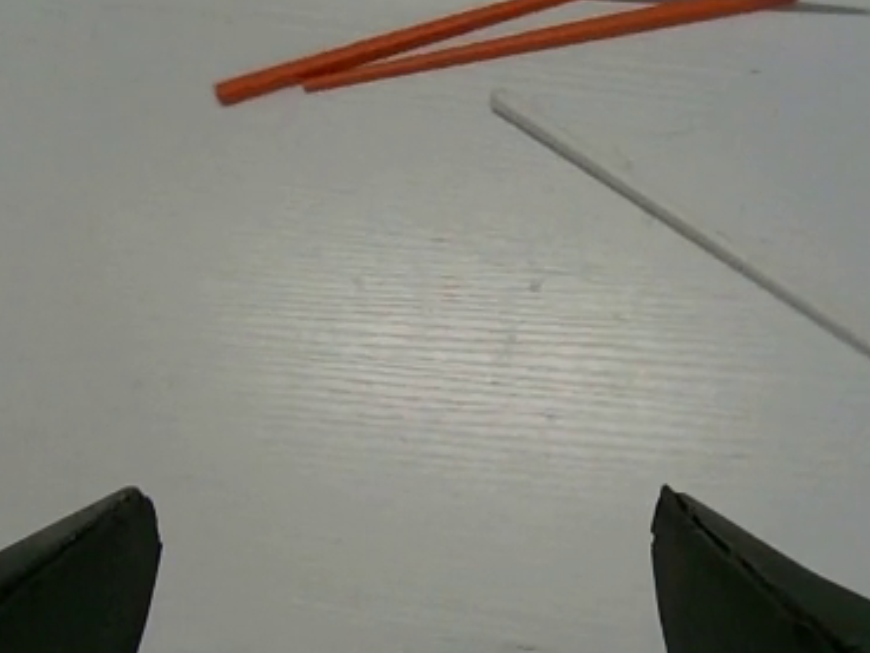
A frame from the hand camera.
Input: Side offset from my fingertips to the thin white chopstick located at column 522, row 114, in millimeters? Reply in plain English.
Output: The left/right displacement of the thin white chopstick located at column 522, row 114 relative to the tool tip is 34mm to the right.
Input: 300mm forward along the gripper axis — would that still leave it short of the thin white chopstick located at column 522, row 114?
Output: nope
